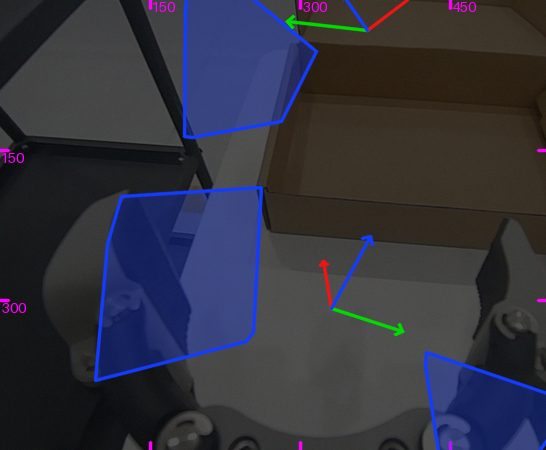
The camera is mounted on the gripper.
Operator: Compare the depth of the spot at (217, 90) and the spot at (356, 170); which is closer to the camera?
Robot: spot at (356, 170)
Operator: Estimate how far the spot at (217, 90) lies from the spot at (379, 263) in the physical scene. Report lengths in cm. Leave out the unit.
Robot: 119.8
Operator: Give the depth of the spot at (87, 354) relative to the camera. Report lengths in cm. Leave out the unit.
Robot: 8.8
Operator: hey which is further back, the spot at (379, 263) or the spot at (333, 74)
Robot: spot at (333, 74)
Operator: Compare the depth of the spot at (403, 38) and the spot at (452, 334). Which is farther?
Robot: spot at (403, 38)
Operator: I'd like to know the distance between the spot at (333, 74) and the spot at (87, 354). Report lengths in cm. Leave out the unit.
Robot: 40.1
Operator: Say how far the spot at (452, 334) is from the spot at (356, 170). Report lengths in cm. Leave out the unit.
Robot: 18.1
